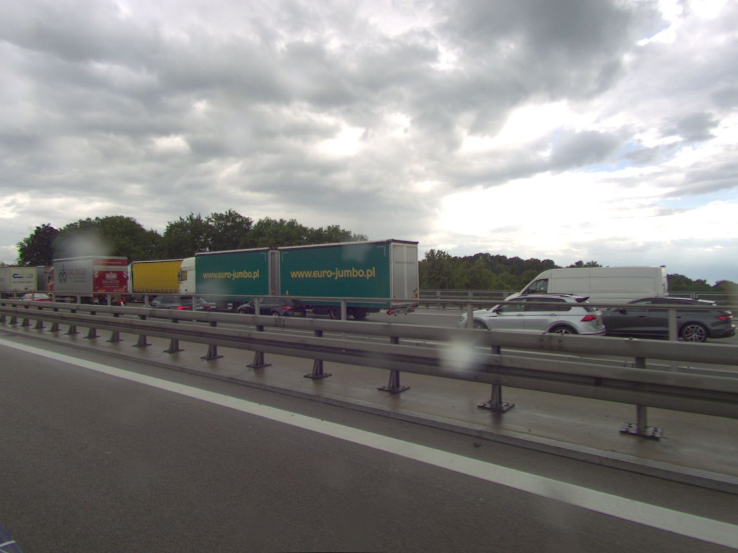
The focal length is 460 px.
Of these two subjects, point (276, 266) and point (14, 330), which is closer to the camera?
point (14, 330)

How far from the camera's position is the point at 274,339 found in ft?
38.7

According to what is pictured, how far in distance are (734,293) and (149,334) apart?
90.7ft

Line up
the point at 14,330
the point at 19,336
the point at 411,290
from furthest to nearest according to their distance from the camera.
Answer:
the point at 411,290
the point at 14,330
the point at 19,336

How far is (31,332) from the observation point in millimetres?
12846

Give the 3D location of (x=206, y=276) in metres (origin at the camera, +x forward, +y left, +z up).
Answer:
(30.67, 11.11, -0.01)

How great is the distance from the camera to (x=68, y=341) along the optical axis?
1078 centimetres

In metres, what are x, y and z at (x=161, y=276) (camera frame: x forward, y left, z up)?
(41.13, 19.22, 0.00)

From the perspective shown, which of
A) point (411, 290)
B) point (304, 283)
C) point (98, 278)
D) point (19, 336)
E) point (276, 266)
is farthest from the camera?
point (98, 278)

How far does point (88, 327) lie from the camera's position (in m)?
10.9

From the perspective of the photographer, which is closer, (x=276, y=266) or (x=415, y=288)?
(x=415, y=288)

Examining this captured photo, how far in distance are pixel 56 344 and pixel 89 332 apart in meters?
1.83

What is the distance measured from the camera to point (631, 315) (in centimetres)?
1651

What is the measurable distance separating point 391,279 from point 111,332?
13428 mm

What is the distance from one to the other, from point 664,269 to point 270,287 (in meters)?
19.1

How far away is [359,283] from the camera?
2301 cm

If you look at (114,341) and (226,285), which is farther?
(226,285)

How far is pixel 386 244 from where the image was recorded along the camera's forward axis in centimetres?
2192

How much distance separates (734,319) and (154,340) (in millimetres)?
16818

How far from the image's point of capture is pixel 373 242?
22438 millimetres

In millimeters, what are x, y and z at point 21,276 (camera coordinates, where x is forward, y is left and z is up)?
(46119, 36912, 21)

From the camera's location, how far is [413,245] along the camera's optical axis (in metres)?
23.5

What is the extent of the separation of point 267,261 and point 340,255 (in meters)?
5.49
